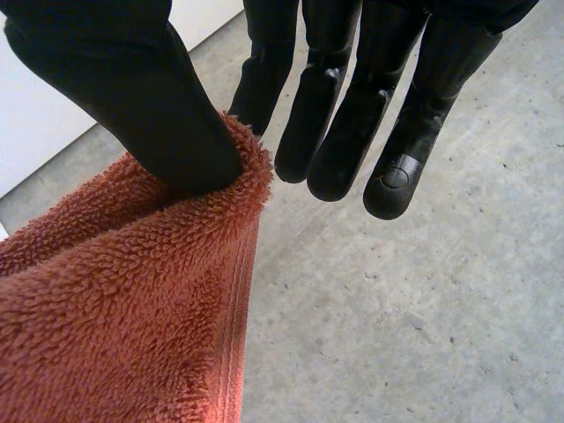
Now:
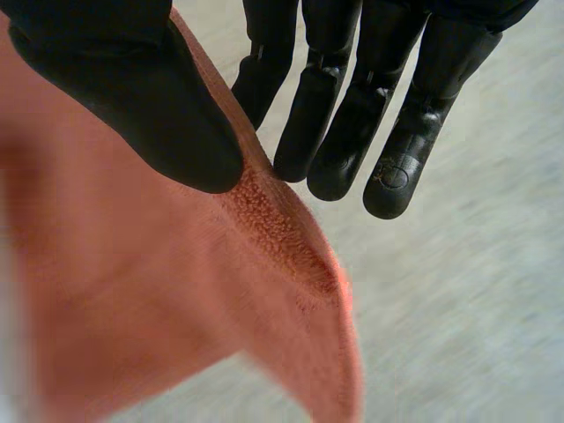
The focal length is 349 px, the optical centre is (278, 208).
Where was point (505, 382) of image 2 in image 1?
out of view
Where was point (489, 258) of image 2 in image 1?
out of view
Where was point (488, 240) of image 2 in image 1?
out of view
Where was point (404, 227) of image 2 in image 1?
[521, 322]
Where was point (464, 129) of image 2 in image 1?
[561, 209]
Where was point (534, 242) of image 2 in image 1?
out of view
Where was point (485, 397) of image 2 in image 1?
out of view
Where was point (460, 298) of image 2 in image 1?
out of view
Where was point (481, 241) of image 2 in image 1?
out of view
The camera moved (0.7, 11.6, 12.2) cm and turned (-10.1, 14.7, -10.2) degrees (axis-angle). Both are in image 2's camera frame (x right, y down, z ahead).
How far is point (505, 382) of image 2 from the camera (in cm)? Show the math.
Same point in image 1: out of view, so can't triangulate
Depth by eye ≈ 64.8 cm
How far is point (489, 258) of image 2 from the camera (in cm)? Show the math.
Same point in image 1: out of view, so can't triangulate
Depth by eye ≈ 67.8 cm
